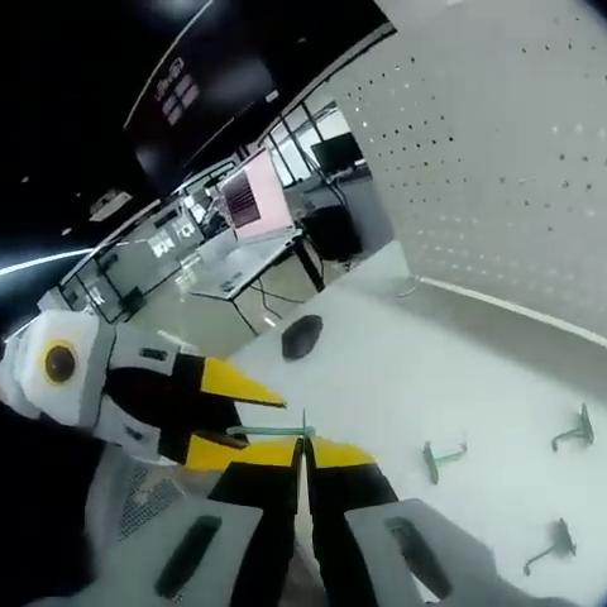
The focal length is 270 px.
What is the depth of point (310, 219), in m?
2.51
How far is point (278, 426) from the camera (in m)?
0.33
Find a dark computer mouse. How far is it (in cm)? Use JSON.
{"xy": [301, 335], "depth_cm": 44.9}
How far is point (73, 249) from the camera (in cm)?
421.5
